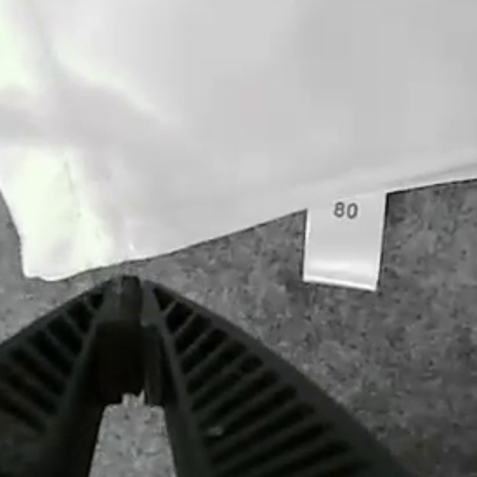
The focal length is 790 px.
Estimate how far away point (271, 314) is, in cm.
16.3
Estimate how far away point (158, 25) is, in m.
0.144
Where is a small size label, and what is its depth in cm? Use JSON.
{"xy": [344, 240], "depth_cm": 15.7}
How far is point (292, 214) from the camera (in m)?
0.156
